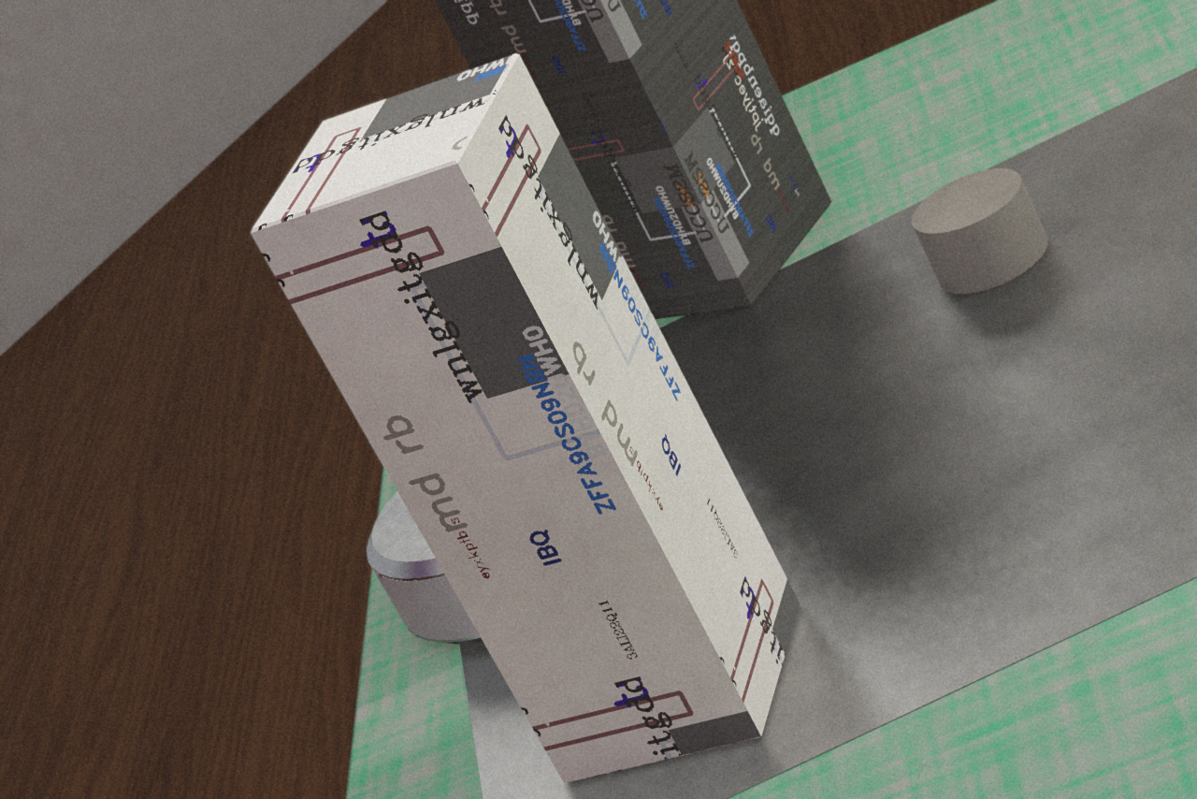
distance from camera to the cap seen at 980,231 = 1042 mm.
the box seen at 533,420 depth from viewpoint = 832 mm.
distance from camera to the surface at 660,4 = 1101 mm.
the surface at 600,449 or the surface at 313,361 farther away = The surface at 313,361.
